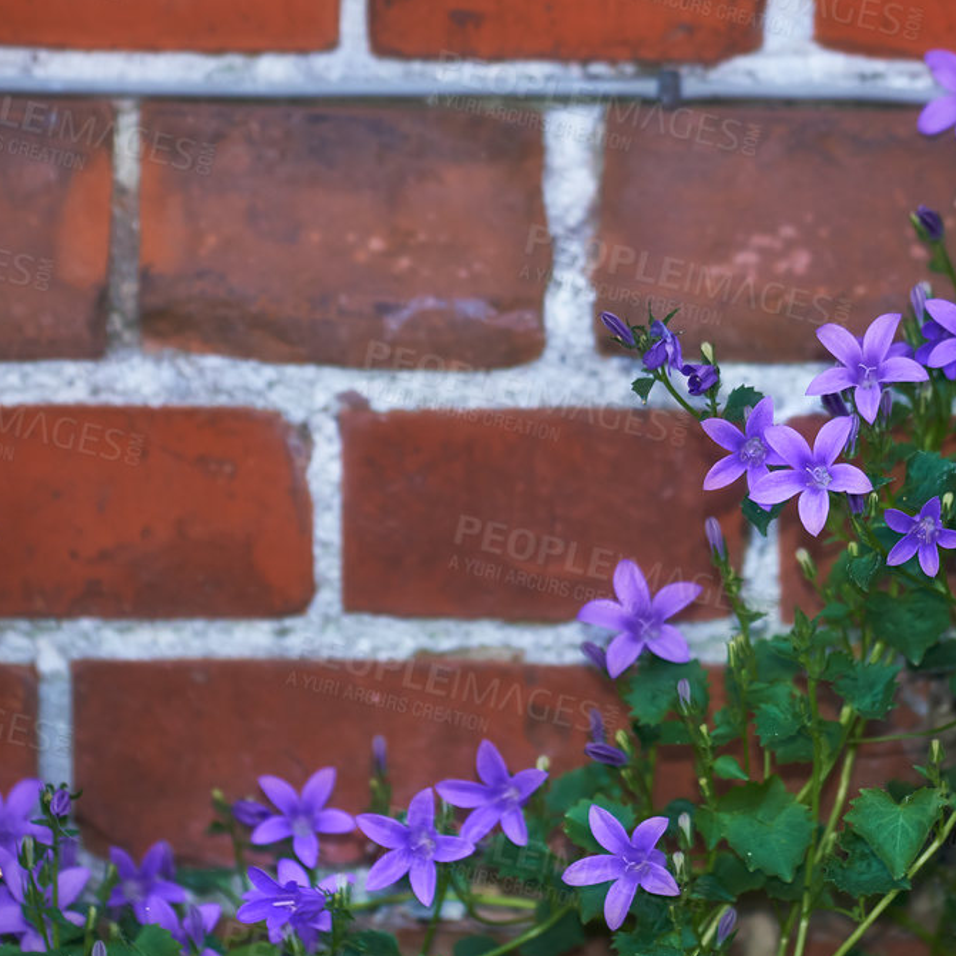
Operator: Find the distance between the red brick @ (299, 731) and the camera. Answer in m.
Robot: Roughly 0.614 metres from the viewpoint.
